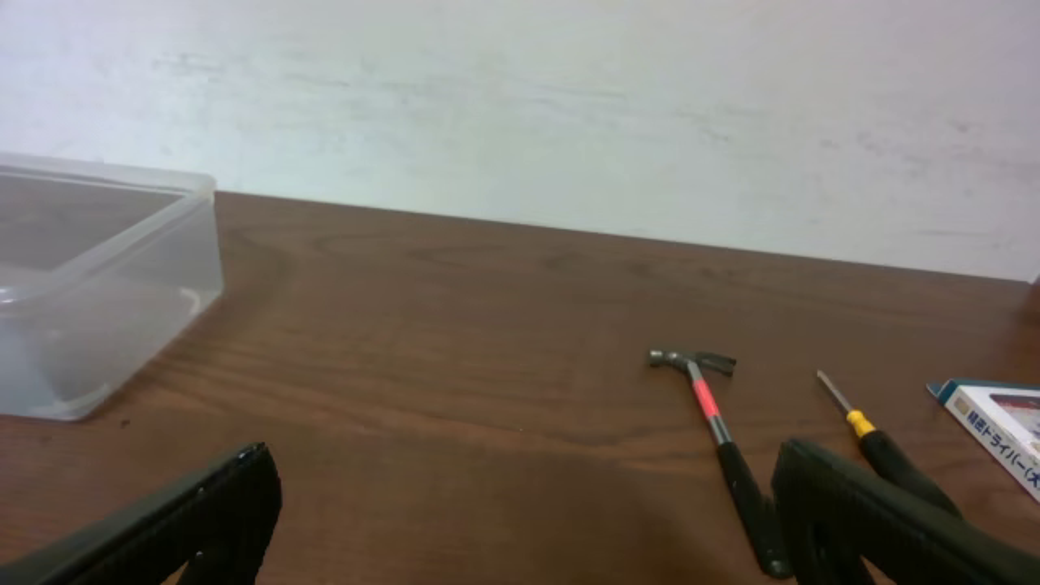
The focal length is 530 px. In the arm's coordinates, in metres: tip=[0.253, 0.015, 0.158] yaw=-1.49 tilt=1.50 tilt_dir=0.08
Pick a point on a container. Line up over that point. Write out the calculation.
Container: pixel (109, 254)
Spot straight below the gripper: below the image
Offset right in the image: about -0.229 m
Offset up in the image: about 0.201 m
Image right, in the arm's axes = (cos(yaw), sin(yaw)) = (cos(-1.49), sin(-1.49)) = (0.081, -0.997)
Image up, in the arm's axes = (-sin(yaw), cos(yaw)) = (0.997, 0.081)
Move = offset right * image right + offset up * image up = -0.229 * (0.081, -0.997) + 0.201 * (0.997, 0.081) = (0.182, 0.245) m
Target = tip + move = (0.253, 0.015) + (0.182, 0.245) = (0.435, 0.260) m
Distance to move = sqrt(0.182^2 + 0.245^2) = 0.305 m
Lined up before moving (within 0.02 m)? 0.305 >= 0.02, so no
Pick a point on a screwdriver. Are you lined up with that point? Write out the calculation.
Screwdriver: pixel (883, 454)
Spot straight below the gripper: below the image
Offset right in the image: about 0.238 m
Offset up in the image: about 0.172 m
Image right, in the arm's axes = (cos(yaw), sin(yaw)) = (cos(-1.49), sin(-1.49)) = (0.081, -0.997)
Image up, in the arm's axes = (-sin(yaw), cos(yaw)) = (0.997, 0.081)
Move = offset right * image right + offset up * image up = 0.238 * (0.081, -0.997) + 0.172 * (0.997, 0.081) = (0.191, -0.223) m
Target = tip + move = (0.253, 0.015) + (0.191, -0.223) = (0.444, -0.208) m
Distance to move = sqrt(0.191^2 + (-0.223)^2) = 0.294 m
Lined up (within 0.02 m)? 0.294 >= 0.02, so no
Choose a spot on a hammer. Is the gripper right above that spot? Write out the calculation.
Hammer: pixel (756, 512)
Spot straight below the gripper: below the image
Offset right in the image: about 0.141 m
Offset up in the image: about 0.128 m
Image right, in the arm's axes = (cos(yaw), sin(yaw)) = (cos(-1.49), sin(-1.49)) = (0.081, -0.997)
Image up, in the arm's axes = (-sin(yaw), cos(yaw)) = (0.997, 0.081)
Move = offset right * image right + offset up * image up = 0.141 * (0.081, -0.997) + 0.128 * (0.997, 0.081) = (0.139, -0.130) m
Target = tip + move = (0.253, 0.015) + (0.139, -0.130) = (0.392, -0.115) m
Distance to move = sqrt(0.139^2 + (-0.130)^2) = 0.190 m
Lined up (within 0.02 m)? 0.190 >= 0.02, so no
